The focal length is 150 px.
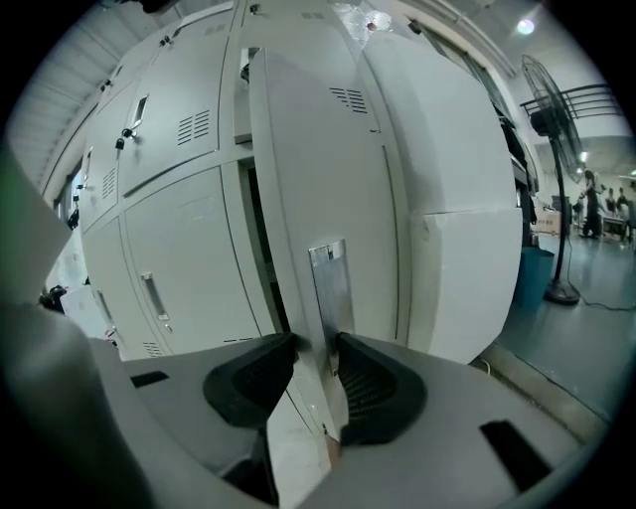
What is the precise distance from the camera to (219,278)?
0.778 feet

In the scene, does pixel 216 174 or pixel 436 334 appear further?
pixel 436 334

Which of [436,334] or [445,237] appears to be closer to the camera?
[445,237]

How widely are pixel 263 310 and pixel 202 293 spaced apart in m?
0.123

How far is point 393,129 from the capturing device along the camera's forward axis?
22.8 cm

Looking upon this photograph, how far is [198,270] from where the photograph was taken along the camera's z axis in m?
0.229

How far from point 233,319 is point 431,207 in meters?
0.431

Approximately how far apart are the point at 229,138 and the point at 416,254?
40.5 cm

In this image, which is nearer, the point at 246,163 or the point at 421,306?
the point at 246,163

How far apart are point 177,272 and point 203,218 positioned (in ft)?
0.392

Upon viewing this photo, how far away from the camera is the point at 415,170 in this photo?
0.779ft

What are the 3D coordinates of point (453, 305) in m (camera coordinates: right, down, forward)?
(0.270, 0.093, 0.230)

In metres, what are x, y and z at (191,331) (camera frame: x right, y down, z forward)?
(-0.270, 0.156, 0.247)

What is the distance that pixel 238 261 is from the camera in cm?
23.7

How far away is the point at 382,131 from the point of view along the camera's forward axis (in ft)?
0.718

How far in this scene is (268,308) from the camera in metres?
0.261

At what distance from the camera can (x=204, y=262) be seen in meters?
0.228

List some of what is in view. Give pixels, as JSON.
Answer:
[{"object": "open locker door", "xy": [327, 179]}]
